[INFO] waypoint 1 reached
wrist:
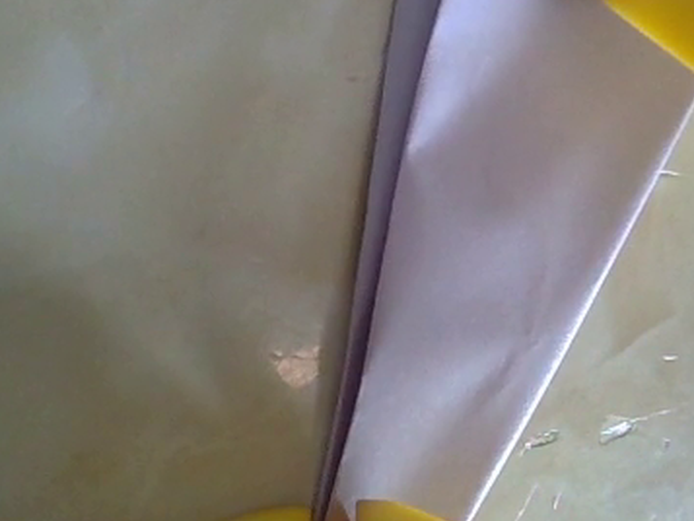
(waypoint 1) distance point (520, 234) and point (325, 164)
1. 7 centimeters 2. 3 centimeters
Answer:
2.
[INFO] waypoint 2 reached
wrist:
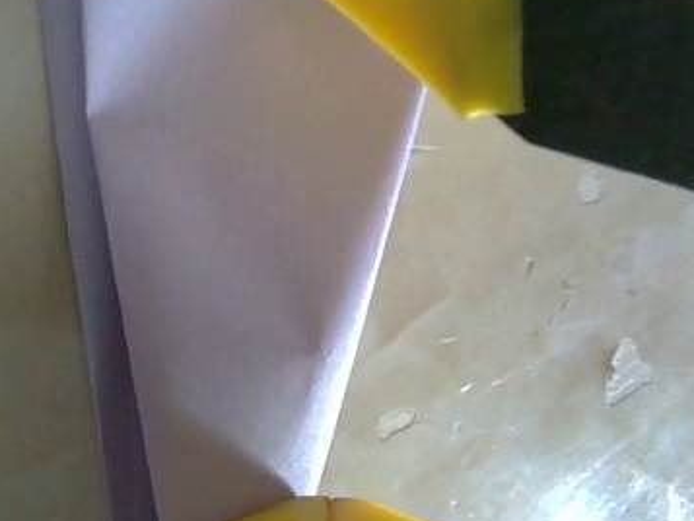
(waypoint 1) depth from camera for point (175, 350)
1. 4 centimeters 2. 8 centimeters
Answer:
2.
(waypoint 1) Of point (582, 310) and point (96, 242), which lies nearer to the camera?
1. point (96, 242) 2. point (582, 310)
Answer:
1.
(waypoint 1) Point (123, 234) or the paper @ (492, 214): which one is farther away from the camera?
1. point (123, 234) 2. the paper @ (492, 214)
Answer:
2.
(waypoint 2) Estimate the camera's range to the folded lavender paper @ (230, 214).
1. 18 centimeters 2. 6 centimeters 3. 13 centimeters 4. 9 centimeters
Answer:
4.
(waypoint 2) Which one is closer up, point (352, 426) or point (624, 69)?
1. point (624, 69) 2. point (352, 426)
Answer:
1.
